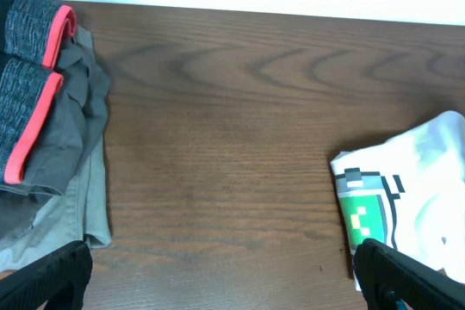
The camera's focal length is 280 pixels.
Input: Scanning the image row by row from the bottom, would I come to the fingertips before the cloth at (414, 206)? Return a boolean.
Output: True
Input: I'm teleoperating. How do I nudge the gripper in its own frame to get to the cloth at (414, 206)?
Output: 24.3 cm to the right; 14.2 cm down; 21.9 cm forward
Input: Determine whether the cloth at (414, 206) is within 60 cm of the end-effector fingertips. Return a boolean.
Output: True
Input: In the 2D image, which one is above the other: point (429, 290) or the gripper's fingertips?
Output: The gripper's fingertips
